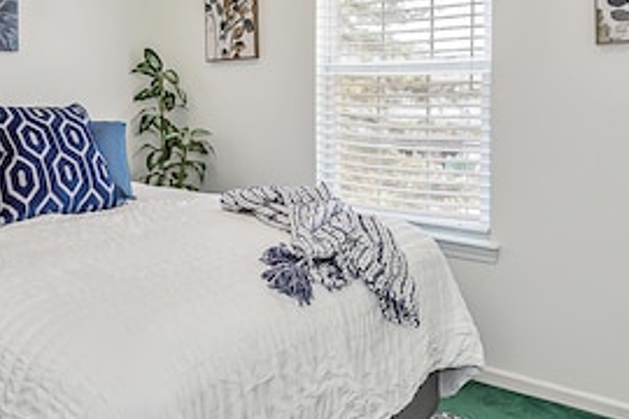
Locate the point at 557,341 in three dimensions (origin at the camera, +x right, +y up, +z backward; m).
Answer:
(0.96, -0.50, -2.92)

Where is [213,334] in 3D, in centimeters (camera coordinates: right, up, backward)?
(-21, -24, -138)

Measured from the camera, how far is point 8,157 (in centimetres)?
240

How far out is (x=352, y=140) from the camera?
3318 millimetres

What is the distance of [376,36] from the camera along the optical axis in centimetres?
315

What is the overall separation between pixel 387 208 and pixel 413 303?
4.32 ft

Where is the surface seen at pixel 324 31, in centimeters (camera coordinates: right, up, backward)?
(5, 92, -328)

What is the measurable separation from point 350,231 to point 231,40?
198cm

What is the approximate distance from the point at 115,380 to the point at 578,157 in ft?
7.07

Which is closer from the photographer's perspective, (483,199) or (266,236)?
(266,236)

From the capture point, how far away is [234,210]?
2.34 meters

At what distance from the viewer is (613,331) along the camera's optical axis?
280 centimetres

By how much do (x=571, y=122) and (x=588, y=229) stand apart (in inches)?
16.8

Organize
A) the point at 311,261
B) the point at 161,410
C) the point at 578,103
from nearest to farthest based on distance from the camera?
the point at 161,410 → the point at 311,261 → the point at 578,103

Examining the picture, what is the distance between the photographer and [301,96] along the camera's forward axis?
340 centimetres

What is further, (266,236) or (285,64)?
(285,64)

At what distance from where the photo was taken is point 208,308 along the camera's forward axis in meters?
1.45

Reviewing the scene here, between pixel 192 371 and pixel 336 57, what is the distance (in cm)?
231

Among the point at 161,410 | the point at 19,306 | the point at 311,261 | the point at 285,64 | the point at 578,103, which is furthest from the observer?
the point at 285,64

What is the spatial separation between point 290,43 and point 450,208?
3.83 ft

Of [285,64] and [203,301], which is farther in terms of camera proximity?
[285,64]

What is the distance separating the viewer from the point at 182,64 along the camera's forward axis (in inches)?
151

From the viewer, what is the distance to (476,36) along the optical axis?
2.89 metres
